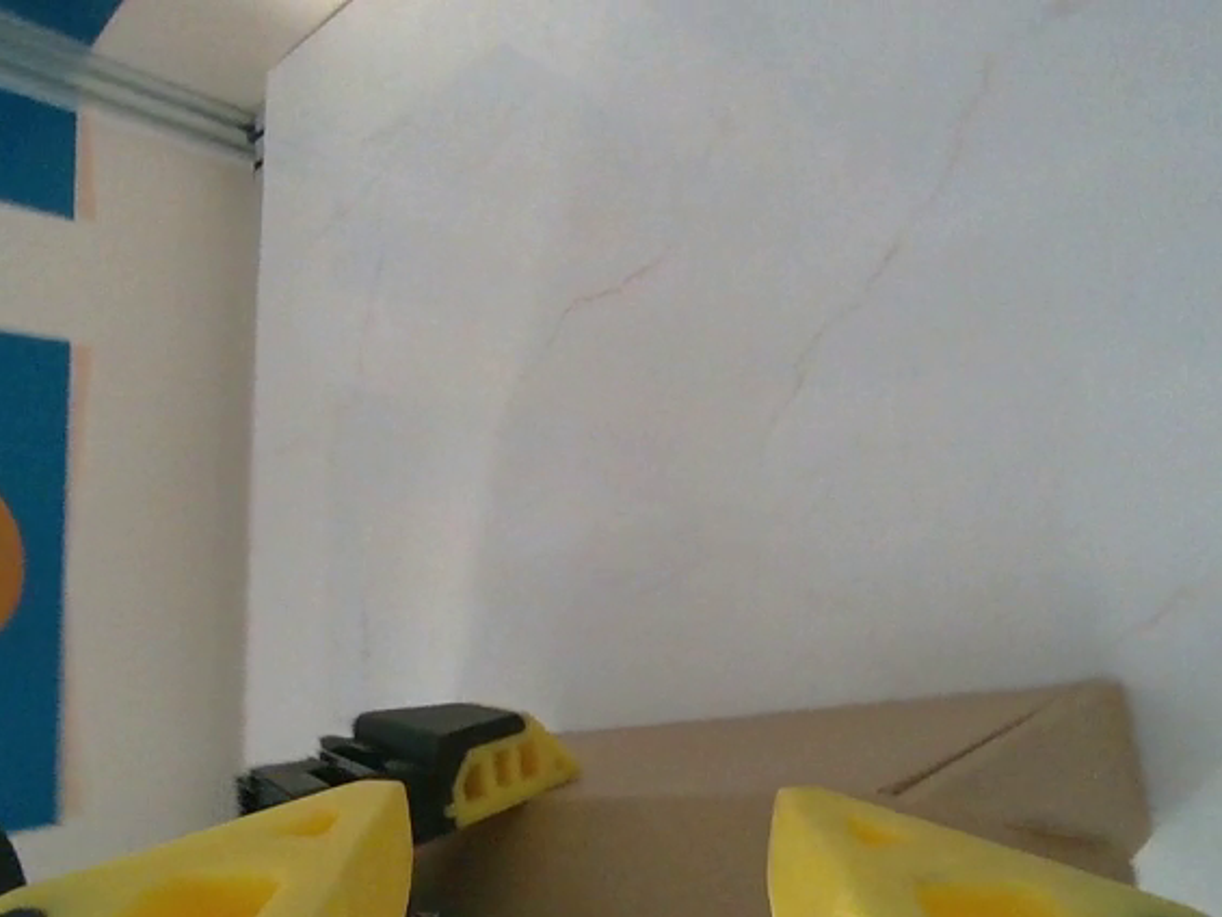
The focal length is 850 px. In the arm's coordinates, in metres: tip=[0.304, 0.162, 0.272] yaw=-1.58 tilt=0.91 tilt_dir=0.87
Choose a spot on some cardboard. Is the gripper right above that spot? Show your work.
Cardboard: pixel (989, 768)
Where the gripper would land: (1141, 657)
Gap right in the image ≈ -0.010 m
Gap up in the image ≈ -0.019 m
Image right, in the arm's axes = (cos(yaw), sin(yaw)) = (cos(-1.58), sin(-1.58)) = (-0.009, -1.000)
Image up, in the arm's axes = (-sin(yaw), cos(yaw)) = (1.000, -0.009)
Move = gap right · image right + gap up · image up = -0.010 · (-0.009, -1.000) + (-0.019) · (1.000, -0.009) = (-0.019, 0.010) m
Goal = tip + move = (0.304, 0.162) + (-0.019, 0.010) = (0.285, 0.172) m
Length of the move = √((-0.019)² + 0.010²) = 0.021 m
Lined up (within 0.02 m)? 0.021 ≥ 0.02, so no
